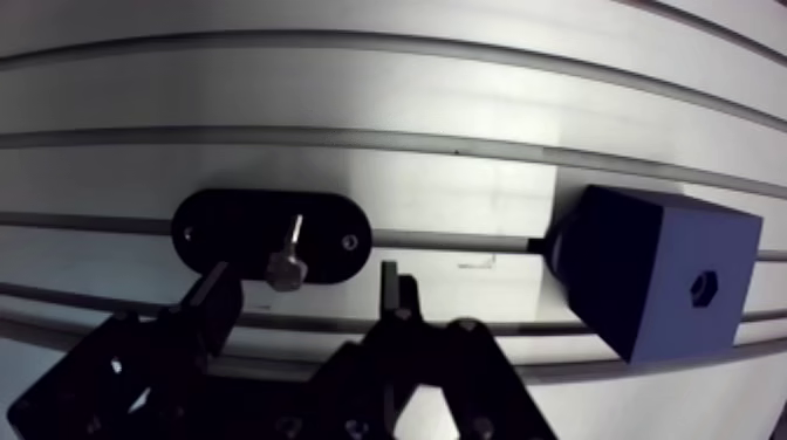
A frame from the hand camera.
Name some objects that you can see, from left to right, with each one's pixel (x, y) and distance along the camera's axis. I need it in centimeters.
1. black oval plate: [241, 228], 21.4 cm
2. silver key: [285, 270], 17.8 cm
3. blue box: [657, 276], 17.0 cm

